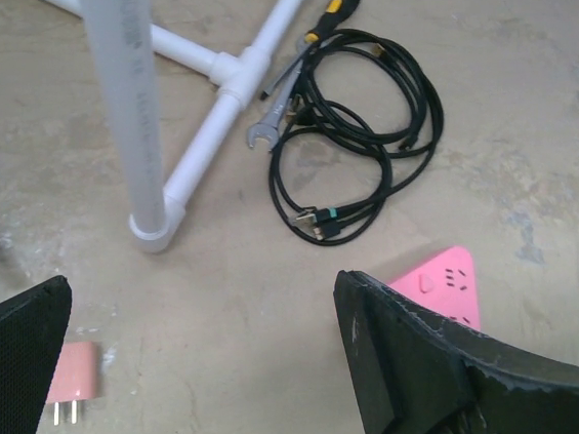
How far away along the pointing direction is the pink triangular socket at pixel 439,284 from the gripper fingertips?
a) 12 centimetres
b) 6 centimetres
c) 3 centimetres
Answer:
a
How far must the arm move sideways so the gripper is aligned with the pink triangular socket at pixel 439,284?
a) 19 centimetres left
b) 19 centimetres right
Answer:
b
